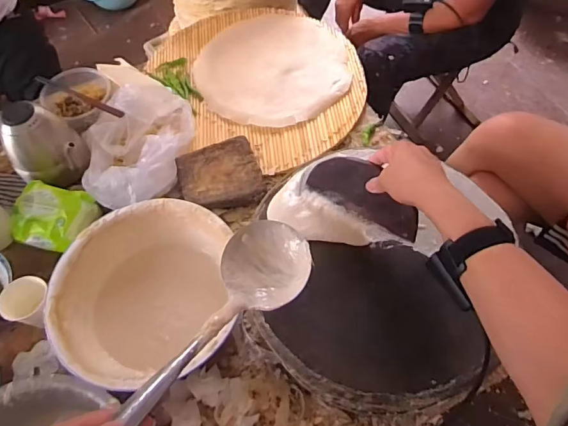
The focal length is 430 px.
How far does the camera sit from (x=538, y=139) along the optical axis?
66.5 cm

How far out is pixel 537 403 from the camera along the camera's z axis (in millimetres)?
352

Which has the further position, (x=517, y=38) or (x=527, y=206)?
(x=517, y=38)

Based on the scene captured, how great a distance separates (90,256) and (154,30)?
133.2 cm

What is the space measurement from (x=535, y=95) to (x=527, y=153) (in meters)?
0.835

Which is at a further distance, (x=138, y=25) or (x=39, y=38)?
(x=138, y=25)

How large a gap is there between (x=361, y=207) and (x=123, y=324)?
40.1cm

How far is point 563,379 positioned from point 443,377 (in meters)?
0.178

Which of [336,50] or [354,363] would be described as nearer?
[354,363]

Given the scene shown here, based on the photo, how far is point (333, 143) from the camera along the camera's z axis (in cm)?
84.3

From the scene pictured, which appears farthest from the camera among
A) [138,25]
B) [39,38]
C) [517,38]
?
[138,25]

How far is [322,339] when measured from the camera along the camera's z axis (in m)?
0.519

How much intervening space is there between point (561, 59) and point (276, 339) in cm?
143.5

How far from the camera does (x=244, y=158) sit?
82.6 centimetres

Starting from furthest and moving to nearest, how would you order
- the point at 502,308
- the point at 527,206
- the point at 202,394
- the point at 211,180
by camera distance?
the point at 211,180, the point at 527,206, the point at 202,394, the point at 502,308

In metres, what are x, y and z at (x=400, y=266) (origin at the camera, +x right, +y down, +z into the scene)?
(0.152, 0.070, 0.565)

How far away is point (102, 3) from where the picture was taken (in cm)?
166.6

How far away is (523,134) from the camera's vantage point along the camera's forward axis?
2.227 feet

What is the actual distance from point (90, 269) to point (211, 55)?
542mm

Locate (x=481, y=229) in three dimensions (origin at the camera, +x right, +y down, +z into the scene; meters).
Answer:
(0.187, 0.015, 0.411)

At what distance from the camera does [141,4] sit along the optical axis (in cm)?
177.5

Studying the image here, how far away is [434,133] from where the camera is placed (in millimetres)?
1321

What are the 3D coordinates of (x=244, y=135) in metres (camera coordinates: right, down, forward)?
(-0.079, -0.153, 0.851)
